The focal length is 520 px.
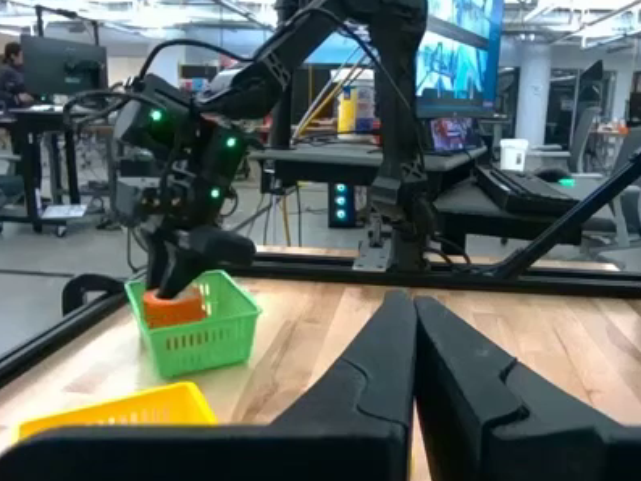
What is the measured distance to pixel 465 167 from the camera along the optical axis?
3.752 ft

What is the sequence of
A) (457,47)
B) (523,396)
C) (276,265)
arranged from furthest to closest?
1. (457,47)
2. (276,265)
3. (523,396)

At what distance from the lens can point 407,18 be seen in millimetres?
657

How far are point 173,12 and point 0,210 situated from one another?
2.06 meters

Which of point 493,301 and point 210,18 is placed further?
point 210,18

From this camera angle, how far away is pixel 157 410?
38.5 cm

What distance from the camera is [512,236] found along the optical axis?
0.90m

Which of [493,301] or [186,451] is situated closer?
[186,451]

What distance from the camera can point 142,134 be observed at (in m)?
0.52

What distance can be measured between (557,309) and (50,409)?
1.834ft

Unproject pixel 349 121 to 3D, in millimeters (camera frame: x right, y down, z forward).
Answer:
(79, -315, 1376)

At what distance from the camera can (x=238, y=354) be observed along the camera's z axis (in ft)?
1.68

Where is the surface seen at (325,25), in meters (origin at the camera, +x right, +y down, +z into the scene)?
(0.006, -0.251, 0.603)

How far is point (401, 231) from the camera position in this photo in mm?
747

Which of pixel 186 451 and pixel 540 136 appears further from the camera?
pixel 540 136

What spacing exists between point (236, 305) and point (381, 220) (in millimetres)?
291

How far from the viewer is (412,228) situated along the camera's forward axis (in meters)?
0.74

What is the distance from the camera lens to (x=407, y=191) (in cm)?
72.0

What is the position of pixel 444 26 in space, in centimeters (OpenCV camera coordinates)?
(24.6, -42.2, 100.0)

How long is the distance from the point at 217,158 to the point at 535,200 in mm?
583

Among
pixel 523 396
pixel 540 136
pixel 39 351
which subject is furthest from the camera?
pixel 540 136

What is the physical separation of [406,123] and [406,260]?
0.20 metres

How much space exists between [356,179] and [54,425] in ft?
2.63
